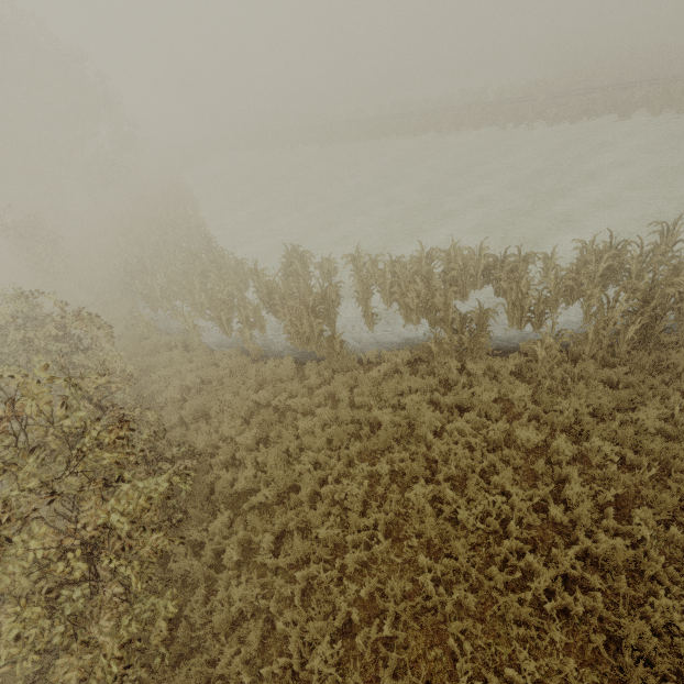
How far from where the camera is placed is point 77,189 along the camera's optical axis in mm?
29110

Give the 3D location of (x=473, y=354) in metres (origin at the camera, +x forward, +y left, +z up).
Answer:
(9.08, -3.40, -0.32)

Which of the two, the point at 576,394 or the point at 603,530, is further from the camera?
the point at 576,394

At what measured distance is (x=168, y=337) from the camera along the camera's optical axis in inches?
501

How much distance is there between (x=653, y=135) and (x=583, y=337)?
67.0 feet

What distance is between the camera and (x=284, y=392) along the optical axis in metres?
10.2

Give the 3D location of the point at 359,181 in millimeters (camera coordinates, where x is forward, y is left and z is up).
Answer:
(26024, -1259, 11843)

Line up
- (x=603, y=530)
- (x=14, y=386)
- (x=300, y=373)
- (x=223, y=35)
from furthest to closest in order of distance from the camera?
(x=223, y=35), (x=300, y=373), (x=603, y=530), (x=14, y=386)

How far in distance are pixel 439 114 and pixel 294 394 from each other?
33.2m

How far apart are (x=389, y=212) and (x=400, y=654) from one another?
19423mm

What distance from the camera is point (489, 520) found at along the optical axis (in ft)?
20.9

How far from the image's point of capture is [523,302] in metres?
9.67

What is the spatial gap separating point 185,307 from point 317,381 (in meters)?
9.00

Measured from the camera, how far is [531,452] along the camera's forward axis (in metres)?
7.35

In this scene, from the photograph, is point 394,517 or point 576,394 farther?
point 576,394

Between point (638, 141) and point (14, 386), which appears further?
point (638, 141)

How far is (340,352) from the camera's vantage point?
10.0 metres

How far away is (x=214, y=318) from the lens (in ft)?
40.3

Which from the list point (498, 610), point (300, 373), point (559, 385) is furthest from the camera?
point (300, 373)

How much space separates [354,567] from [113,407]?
5.35 m

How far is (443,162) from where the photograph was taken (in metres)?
25.4

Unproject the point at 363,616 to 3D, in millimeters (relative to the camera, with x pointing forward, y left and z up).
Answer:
(5848, -356, -4558)
